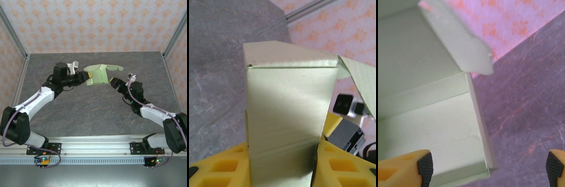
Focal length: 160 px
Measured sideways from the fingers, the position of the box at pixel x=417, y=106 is 9.5 cm to the left.
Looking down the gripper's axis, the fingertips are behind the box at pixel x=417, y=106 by 11.6 cm.
